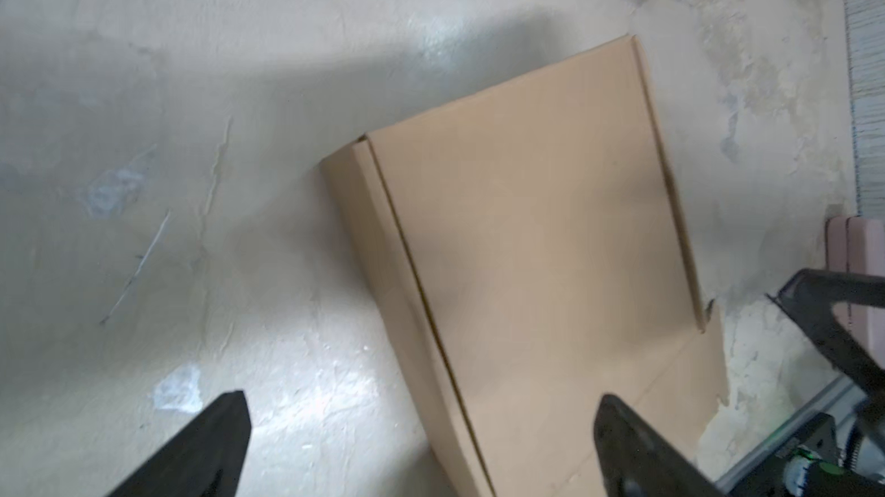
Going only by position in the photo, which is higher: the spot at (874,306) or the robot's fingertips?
The spot at (874,306)

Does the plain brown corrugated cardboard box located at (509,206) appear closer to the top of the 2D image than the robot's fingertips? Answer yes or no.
Yes

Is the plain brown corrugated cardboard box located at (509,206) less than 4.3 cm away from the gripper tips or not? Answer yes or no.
No

